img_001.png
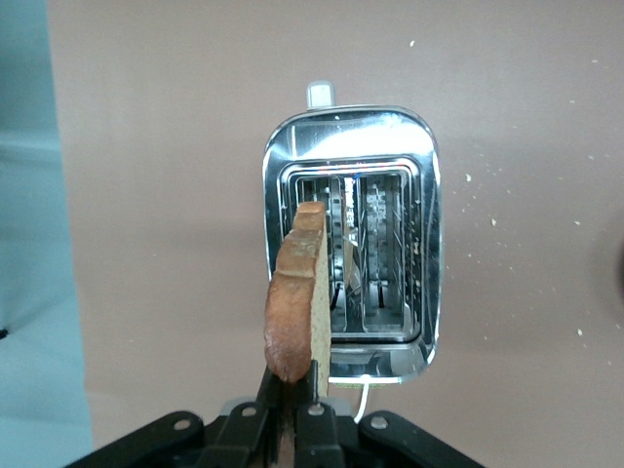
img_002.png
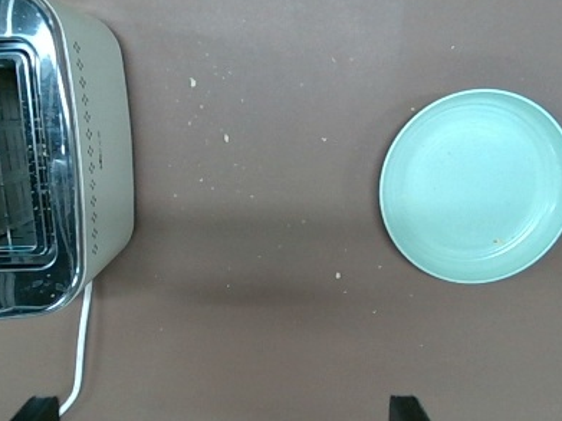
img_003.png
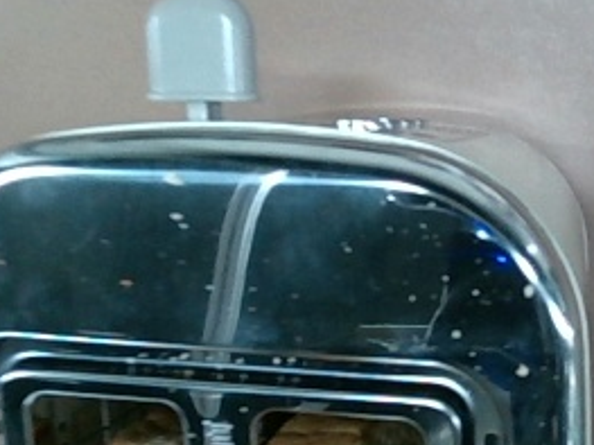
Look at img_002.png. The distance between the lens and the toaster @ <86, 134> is 42 cm.
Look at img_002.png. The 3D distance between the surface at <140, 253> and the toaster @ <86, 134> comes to 20 cm.
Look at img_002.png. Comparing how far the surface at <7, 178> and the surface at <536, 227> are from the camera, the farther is the surface at <536, 227>.
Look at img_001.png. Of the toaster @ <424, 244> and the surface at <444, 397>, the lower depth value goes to the toaster @ <424, 244>.
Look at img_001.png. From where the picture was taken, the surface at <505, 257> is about 49 cm away.
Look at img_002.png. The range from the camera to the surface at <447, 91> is 57 cm.
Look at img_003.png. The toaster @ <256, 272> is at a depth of 18 cm.
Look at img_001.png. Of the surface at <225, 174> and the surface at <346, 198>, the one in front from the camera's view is the surface at <346, 198>.
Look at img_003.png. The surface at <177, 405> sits 19 cm from the camera.
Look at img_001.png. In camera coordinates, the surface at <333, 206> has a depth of 32 cm.
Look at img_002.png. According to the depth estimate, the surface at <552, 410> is 64 cm from the camera.
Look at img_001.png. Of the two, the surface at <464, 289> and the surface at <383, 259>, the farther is the surface at <464, 289>.
